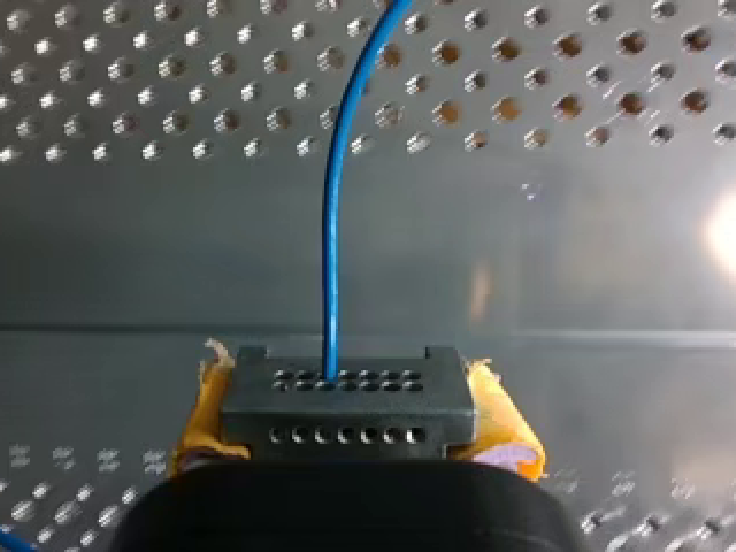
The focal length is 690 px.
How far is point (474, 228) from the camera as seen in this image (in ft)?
0.815

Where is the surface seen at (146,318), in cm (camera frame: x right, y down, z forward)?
(-8.7, 1.7, 26.9)

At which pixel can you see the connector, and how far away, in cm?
[350, 419], 10.7 cm

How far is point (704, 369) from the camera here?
244mm

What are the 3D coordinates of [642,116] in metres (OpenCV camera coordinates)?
(0.091, -0.053, 0.237)

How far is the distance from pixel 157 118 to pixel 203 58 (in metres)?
0.028

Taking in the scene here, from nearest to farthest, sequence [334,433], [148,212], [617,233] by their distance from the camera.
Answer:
1. [334,433]
2. [617,233]
3. [148,212]

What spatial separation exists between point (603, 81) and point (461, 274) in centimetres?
7.9

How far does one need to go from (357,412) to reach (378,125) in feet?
0.525

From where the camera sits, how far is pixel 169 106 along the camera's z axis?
257 mm

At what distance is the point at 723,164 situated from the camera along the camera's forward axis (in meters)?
0.236

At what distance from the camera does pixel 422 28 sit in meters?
0.242

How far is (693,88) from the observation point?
234 millimetres

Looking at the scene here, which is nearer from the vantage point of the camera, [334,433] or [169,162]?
[334,433]

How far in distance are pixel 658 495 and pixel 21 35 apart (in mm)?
290

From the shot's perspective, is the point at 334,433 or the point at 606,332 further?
the point at 606,332

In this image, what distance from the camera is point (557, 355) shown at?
9.85 inches

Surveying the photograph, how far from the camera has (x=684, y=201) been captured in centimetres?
23.9
